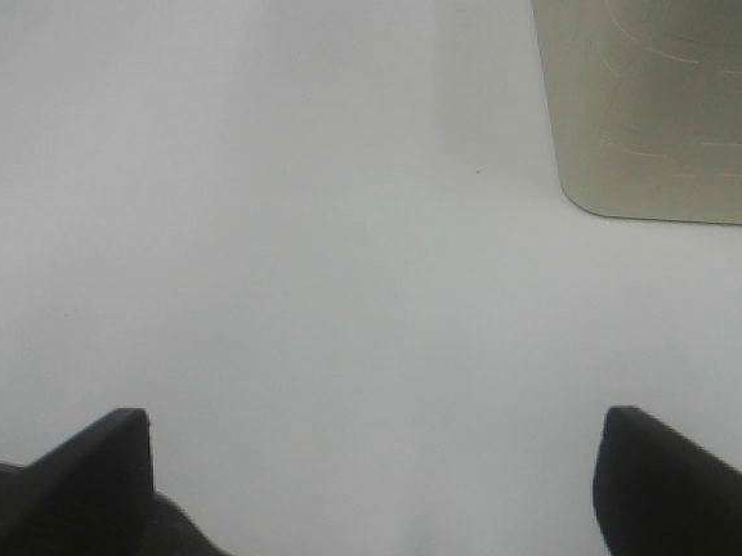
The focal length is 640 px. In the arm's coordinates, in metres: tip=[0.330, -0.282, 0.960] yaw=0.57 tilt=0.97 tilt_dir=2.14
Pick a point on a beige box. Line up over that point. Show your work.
Beige box: at (671, 103)
Where the gripper would land: below the image
Offset right in the image ≈ 0.161 m
Offset up in the image ≈ 0.228 m
Image right, in the arm's axes = (cos(yaw), sin(yaw)) = (cos(0.57), sin(0.57)) = (0.842, 0.540)
Image up, in the arm's axes = (-sin(yaw), cos(yaw)) = (-0.540, 0.842)
Move = offset right × image right + offset up × image up = 0.161 × (0.842, 0.540) + 0.228 × (-0.540, 0.842) = (0.012, 0.279) m
New position = tip + move = (0.330, -0.282) + (0.012, 0.279) = (0.342, -0.003) m
Length of the move = √(0.012² + 0.279²) = 0.279 m
Lined up before the move (within 0.02 m)? 0.279 ≥ 0.02, so no
